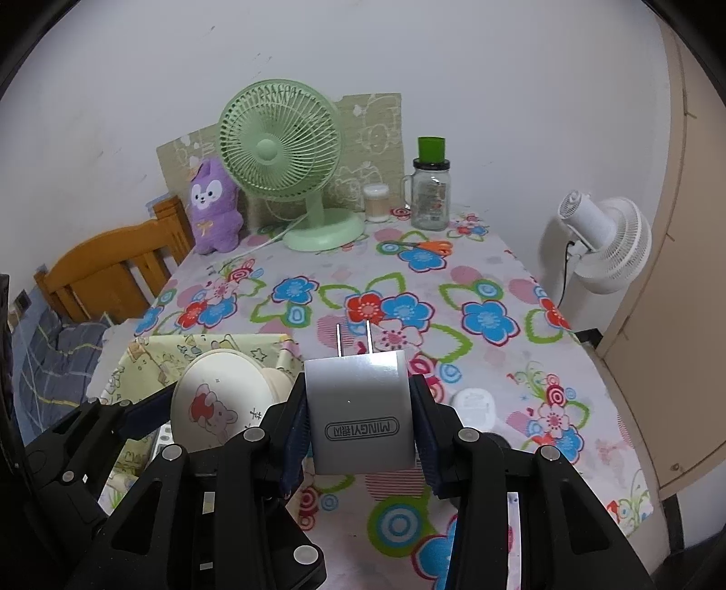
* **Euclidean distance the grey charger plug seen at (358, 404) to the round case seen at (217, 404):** 7.5 centimeters
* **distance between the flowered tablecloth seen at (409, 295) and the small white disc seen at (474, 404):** 19.6 centimeters
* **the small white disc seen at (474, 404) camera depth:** 23.5 centimeters
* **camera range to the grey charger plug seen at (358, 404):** 9.7 centimeters
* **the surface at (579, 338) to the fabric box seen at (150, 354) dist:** 155.2 centimeters
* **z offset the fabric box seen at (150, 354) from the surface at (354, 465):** 15.3 centimeters
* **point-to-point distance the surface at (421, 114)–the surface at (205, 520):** 68.7 centimeters
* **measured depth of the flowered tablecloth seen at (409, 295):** 39.3 centimeters
